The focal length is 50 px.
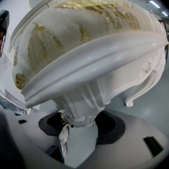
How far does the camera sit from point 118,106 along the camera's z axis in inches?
12.13

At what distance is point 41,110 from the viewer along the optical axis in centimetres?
52.0

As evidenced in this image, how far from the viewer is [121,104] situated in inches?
12.17

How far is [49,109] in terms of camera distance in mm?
478
